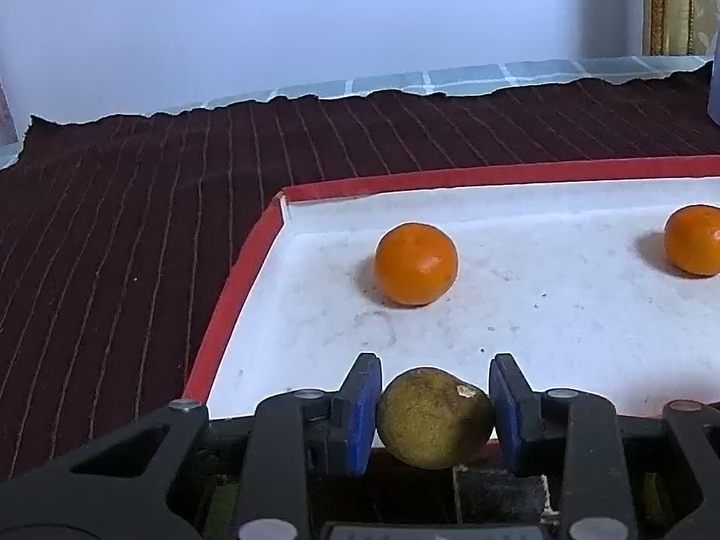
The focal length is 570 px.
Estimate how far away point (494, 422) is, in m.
0.13
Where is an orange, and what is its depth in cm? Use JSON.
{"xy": [417, 256], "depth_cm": 28.0}
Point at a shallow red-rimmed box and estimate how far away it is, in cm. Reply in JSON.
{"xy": [568, 283], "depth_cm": 29.9}
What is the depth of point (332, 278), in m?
0.32
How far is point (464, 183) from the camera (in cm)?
34.6
